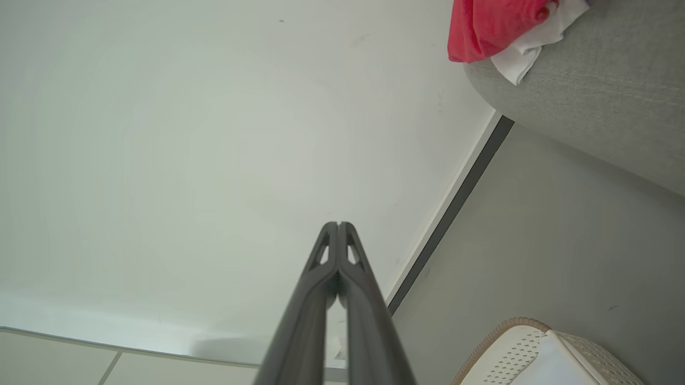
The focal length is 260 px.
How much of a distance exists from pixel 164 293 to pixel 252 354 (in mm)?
459

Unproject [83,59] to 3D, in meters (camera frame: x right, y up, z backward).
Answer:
(-0.528, 0.317, -0.510)

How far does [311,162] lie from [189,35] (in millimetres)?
357

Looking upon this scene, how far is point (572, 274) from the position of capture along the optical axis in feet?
1.476

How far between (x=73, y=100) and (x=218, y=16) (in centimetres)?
38.1

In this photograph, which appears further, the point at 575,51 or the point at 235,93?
the point at 235,93

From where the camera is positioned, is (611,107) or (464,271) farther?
(464,271)

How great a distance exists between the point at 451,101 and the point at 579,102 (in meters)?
0.452

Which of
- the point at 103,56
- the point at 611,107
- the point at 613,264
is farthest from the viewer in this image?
the point at 103,56

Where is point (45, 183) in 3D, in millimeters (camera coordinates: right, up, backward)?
(-758, 75, -638)

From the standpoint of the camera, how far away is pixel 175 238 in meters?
0.764

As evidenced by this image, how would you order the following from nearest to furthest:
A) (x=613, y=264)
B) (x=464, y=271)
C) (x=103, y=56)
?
(x=613, y=264), (x=103, y=56), (x=464, y=271)

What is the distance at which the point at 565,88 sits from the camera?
0.208 meters

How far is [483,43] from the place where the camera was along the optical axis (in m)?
0.226

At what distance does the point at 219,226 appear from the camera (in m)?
0.755

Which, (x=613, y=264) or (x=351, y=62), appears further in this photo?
(x=351, y=62)

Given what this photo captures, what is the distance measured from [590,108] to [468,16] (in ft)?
0.427

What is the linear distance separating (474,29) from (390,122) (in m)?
0.407

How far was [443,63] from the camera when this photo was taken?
1.858ft

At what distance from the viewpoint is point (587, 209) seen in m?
0.448

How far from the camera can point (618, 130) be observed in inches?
7.23

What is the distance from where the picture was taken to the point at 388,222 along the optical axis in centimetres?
78.6

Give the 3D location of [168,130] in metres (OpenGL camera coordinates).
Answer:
(-0.399, 0.193, -0.603)
